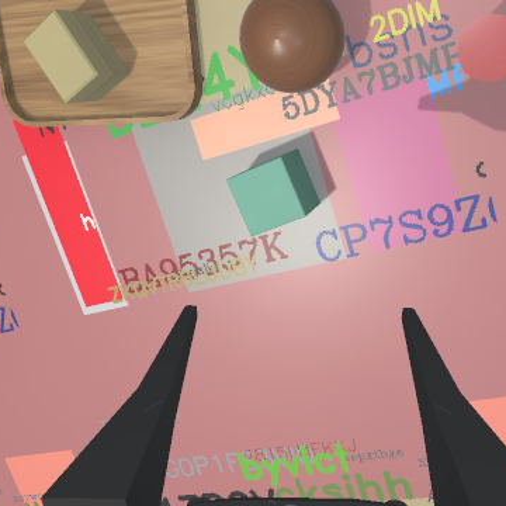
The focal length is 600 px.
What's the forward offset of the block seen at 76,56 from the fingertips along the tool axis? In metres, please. approx. 0.175 m
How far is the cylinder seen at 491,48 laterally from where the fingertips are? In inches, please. right 2.9 in
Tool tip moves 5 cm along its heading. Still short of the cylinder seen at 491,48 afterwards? yep
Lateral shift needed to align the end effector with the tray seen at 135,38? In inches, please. left 3.8 in
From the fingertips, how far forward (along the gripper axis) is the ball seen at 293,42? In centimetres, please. approx. 13.2 cm
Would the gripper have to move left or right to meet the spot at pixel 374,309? right
